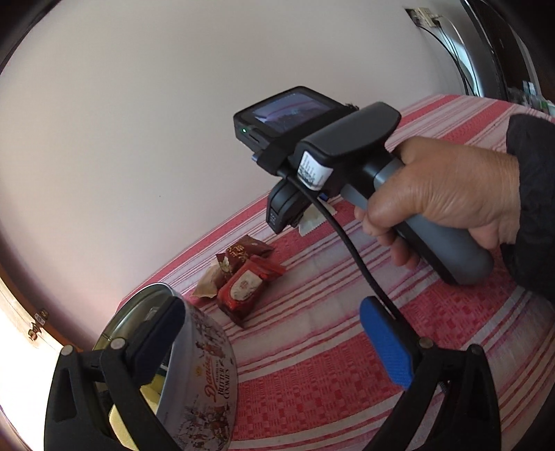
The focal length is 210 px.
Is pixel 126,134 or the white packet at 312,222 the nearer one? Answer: The white packet at 312,222
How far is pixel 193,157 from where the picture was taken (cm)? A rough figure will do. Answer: 41 cm
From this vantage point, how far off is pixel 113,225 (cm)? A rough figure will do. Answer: 44 cm
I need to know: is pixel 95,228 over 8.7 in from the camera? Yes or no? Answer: Yes
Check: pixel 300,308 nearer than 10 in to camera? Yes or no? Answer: Yes
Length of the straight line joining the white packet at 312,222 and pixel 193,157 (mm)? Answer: 328 mm
